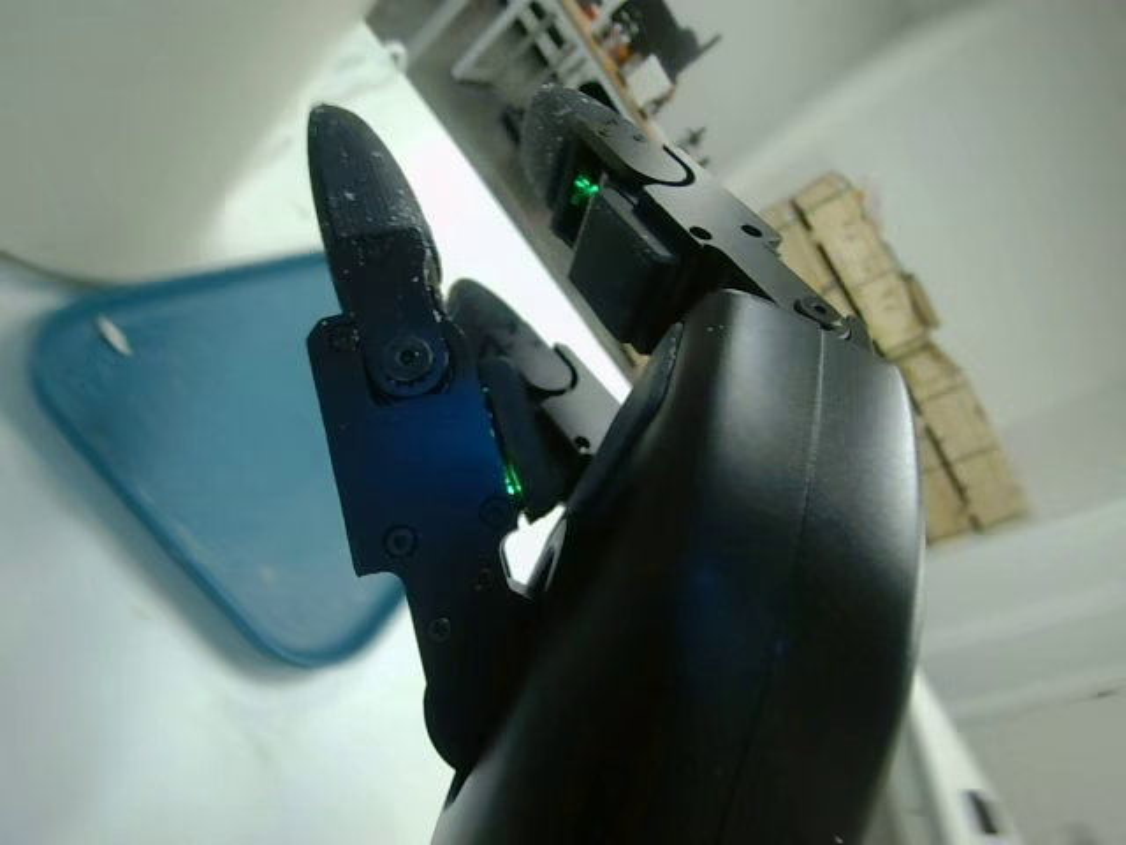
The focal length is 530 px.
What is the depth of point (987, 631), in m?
2.851
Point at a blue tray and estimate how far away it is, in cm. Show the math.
Location: (197, 423)
Opposite edges: (171, 281), (250, 637)
Apparent size = sqrt((250 - 171)^2 + (637 - 281)^2) = 365 px
True size ≈ 14.8 cm
Depth = focal length * true size / apparent size = 530 * 14.8 / 365 = 21.5 cm
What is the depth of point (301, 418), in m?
0.249
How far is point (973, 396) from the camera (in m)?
2.677
